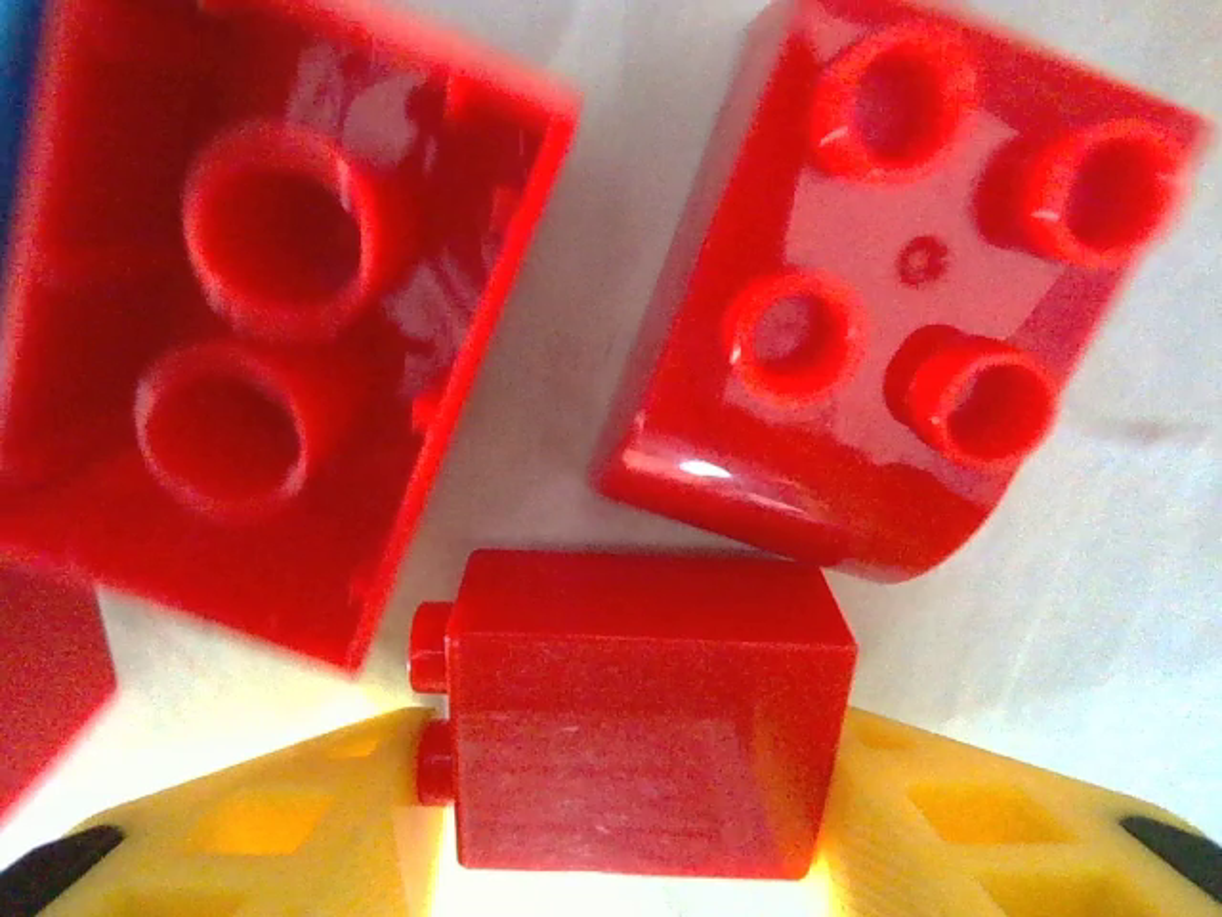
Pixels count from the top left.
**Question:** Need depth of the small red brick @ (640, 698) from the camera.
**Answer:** Approx. 2.8 in

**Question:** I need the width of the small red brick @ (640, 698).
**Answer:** Approx. 1.5 in

